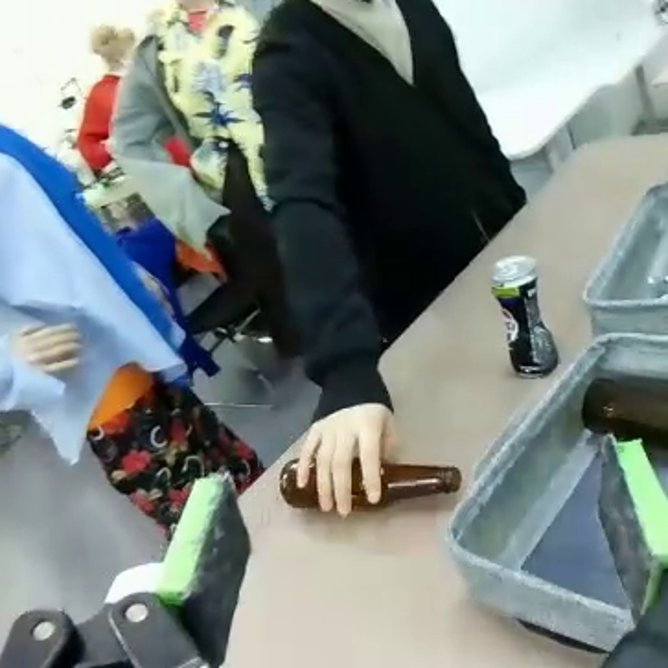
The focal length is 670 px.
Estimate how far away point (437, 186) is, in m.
1.040
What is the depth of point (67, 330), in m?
0.894
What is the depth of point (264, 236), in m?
1.472
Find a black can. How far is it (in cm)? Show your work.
Location: (523, 315)
Edge pixels: (508, 256), (538, 376)
Apparent size = √((538 - 508)² + (376 - 256)²) = 124 px
Physical size ≈ 13.8 cm
Distance from the camera = focal length × physical size / apparent size = 670 × 13.8 / 124 = 74.6 cm
